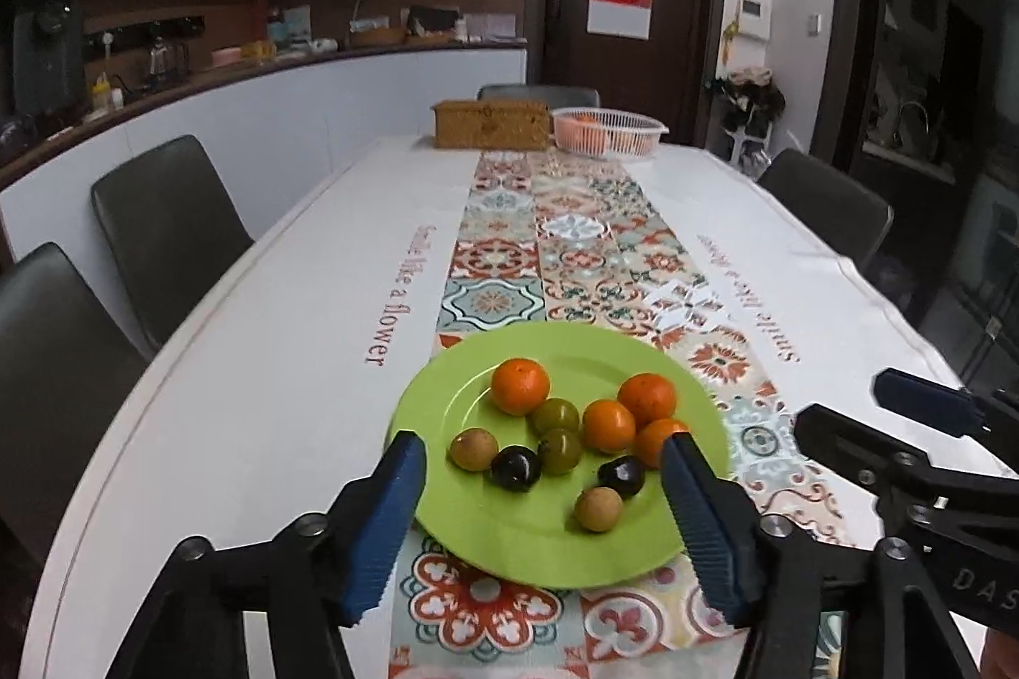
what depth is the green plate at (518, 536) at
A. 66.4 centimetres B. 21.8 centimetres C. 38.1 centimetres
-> B
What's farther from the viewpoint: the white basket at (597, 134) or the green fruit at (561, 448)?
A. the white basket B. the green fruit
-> A
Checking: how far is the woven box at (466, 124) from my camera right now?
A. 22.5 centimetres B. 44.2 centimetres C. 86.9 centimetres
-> C
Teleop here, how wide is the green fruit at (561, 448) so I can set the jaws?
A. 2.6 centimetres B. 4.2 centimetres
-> A
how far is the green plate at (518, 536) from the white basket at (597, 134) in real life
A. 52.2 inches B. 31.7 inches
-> B
